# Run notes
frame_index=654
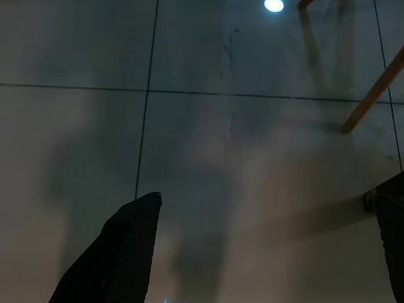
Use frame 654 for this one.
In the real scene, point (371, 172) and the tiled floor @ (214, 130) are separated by 14.4 inches, point to point.
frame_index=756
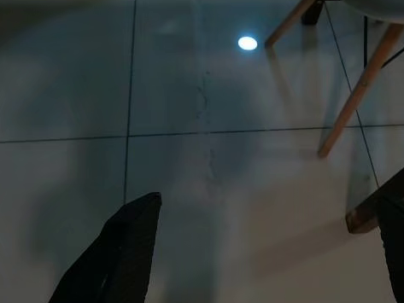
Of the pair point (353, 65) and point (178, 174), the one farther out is point (353, 65).
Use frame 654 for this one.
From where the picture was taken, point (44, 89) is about 33.5 inches away.
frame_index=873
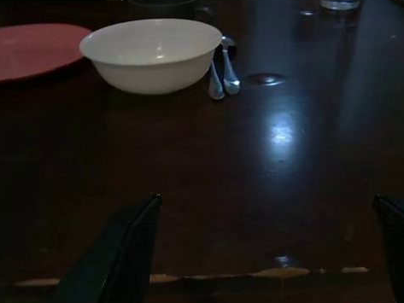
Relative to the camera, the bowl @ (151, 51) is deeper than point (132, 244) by 14.4 inches.
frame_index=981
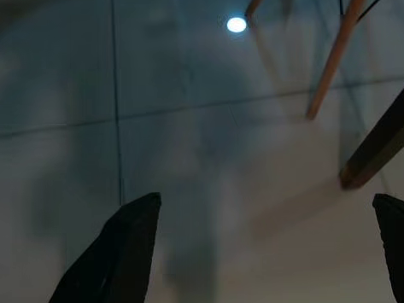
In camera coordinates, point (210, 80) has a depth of 35.2 inches.
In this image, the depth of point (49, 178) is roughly 32.5 inches.
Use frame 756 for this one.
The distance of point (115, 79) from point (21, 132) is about 10.3 inches.
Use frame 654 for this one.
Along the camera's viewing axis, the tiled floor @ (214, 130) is 31.0 inches out.
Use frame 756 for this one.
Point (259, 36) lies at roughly 38.7 inches from the camera.
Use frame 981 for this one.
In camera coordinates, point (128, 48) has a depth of 37.5 inches.
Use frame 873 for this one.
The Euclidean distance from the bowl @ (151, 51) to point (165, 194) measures 10.1 inches.
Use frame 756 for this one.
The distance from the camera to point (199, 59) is 37.5 inches.
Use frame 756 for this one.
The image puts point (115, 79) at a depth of 36.7 inches.
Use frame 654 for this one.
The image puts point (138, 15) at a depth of 35.6 inches.
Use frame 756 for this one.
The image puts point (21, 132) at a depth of 34.7 inches.
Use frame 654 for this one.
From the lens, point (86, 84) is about 33.3 inches away.
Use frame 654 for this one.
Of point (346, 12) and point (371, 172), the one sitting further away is point (346, 12).
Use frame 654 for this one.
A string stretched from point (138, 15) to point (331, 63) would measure 19.7 inches.
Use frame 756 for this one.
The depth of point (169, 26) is 39.6 inches.
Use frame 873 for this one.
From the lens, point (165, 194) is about 9.7 inches away.
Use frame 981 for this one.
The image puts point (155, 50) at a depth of 37.2 inches.
